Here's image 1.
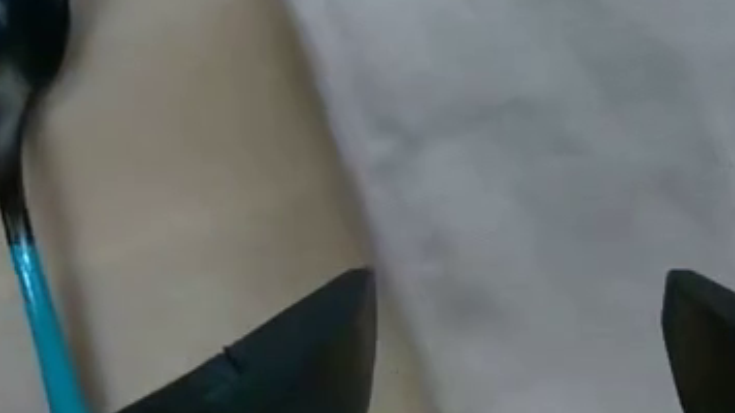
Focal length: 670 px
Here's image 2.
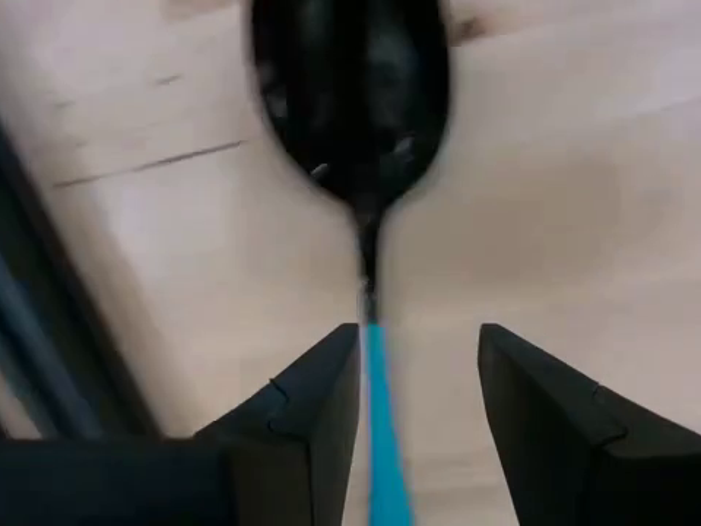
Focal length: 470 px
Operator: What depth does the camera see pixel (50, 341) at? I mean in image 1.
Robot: 15.7 cm
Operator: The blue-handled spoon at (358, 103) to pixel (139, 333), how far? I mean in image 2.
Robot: 9.5 cm
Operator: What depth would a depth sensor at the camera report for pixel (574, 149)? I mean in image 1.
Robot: 14.0 cm
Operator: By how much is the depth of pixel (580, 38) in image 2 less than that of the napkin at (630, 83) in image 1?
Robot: 3.6 cm
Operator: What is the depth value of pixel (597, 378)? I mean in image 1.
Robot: 14.8 cm
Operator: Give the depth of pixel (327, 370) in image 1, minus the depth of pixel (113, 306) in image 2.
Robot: -6.3 cm
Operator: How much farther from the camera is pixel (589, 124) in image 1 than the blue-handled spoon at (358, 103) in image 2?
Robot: 3.2 cm
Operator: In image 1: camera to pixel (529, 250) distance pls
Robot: 14.6 cm
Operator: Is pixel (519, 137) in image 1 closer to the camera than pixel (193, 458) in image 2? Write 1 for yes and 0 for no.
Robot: 0
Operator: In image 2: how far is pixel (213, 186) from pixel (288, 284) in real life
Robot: 3.2 cm
